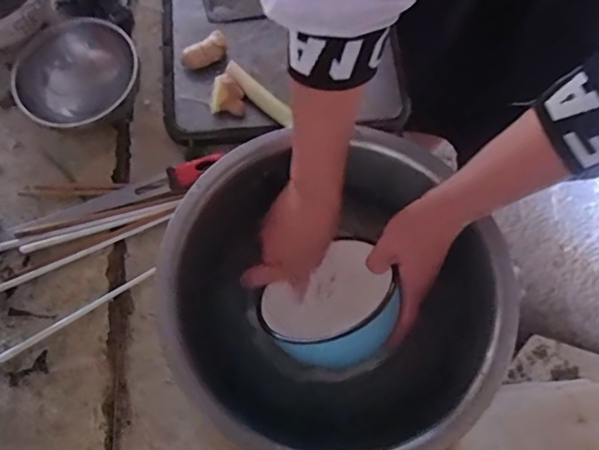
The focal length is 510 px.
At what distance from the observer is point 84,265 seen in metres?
0.563

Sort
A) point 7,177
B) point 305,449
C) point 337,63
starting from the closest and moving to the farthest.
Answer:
point 337,63
point 305,449
point 7,177

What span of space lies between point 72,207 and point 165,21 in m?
0.278

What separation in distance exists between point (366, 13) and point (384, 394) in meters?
0.337

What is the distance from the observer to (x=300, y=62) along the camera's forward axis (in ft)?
1.278

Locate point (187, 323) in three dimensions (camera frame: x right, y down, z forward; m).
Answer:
(-0.103, 0.090, 0.463)

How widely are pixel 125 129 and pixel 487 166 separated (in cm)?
43.4

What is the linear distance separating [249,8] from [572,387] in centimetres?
69.3

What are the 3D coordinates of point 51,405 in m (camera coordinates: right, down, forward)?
(-0.258, 0.187, 0.517)

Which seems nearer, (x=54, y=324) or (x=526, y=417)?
(x=54, y=324)

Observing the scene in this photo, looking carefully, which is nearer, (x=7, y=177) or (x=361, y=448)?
(x=361, y=448)

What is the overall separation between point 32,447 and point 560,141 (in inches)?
22.03

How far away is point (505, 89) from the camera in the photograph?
877 millimetres

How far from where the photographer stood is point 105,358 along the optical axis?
528 mm

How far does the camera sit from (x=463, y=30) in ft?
2.801

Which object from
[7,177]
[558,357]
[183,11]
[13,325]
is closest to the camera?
[13,325]

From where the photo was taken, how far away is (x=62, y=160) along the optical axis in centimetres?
61.2

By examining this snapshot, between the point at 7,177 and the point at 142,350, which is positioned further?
the point at 7,177

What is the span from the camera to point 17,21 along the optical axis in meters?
0.602

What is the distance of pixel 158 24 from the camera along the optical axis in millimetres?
680

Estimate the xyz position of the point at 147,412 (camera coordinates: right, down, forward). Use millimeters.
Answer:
(-157, 192, 515)

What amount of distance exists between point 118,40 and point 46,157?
0.167 meters

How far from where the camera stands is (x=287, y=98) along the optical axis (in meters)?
0.640
